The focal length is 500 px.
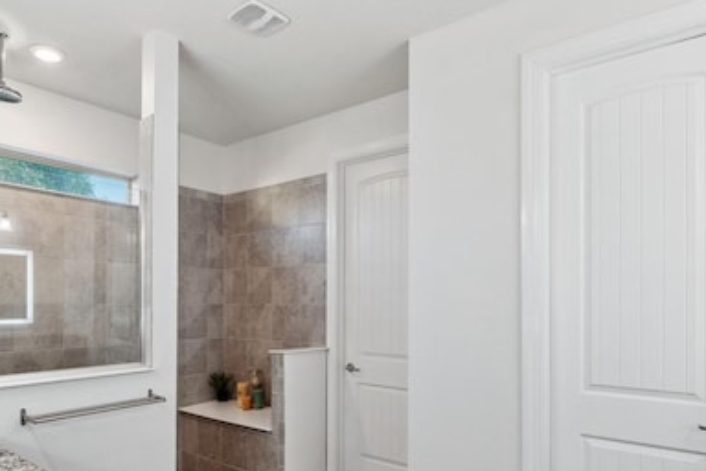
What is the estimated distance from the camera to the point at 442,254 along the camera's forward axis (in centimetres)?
239

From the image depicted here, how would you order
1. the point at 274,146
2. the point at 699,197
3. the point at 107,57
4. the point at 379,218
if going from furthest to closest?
the point at 274,146, the point at 379,218, the point at 107,57, the point at 699,197

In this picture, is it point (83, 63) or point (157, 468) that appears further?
point (83, 63)

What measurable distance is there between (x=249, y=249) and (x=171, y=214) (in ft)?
5.10

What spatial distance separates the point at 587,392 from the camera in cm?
202

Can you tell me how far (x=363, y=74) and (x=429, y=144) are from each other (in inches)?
31.4

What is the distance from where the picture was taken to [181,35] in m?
2.56

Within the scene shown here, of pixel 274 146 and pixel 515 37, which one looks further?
pixel 274 146

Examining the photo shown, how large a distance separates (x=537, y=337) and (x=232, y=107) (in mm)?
2445

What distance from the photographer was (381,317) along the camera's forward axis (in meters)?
3.29

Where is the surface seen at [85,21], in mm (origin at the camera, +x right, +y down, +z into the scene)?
(-1248, -980, 2397)

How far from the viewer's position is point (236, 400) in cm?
382

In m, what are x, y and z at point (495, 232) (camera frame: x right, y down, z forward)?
(0.60, 0.00, 2.24)

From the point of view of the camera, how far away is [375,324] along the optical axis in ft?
10.8

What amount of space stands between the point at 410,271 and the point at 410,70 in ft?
3.20

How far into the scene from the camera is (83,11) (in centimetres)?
233

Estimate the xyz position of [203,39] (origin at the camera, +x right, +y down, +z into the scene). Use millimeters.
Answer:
(-752, -953, 2591)

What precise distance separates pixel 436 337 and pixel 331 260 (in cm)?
129

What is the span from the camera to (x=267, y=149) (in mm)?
4040

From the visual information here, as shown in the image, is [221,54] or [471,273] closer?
[471,273]

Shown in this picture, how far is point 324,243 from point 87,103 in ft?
5.89

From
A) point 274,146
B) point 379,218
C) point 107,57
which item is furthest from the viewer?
point 274,146

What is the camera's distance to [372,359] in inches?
130
